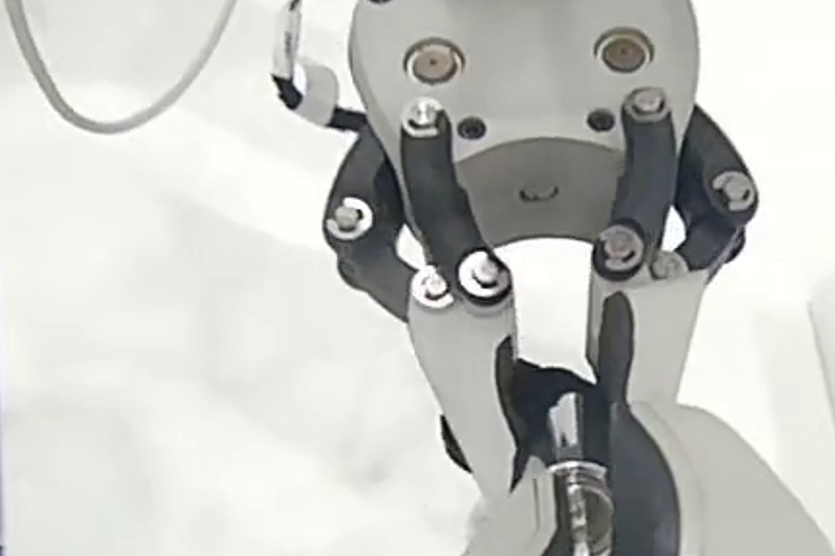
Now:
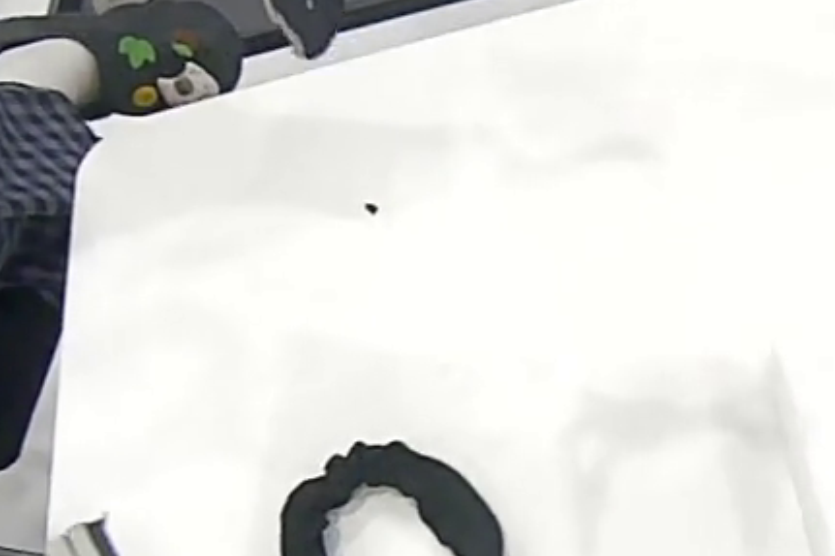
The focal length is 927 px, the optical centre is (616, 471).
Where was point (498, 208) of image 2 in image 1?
hidden
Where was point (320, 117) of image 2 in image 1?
out of view
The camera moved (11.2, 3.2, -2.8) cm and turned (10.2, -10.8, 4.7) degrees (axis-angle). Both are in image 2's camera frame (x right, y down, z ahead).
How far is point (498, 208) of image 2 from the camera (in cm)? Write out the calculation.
Same point in image 1: hidden, so can't triangulate
Depth by eye ≈ 59.9 cm
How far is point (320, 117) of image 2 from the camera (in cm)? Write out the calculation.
Same point in image 1: out of view, so can't triangulate
Depth by eye ≈ 65.9 cm
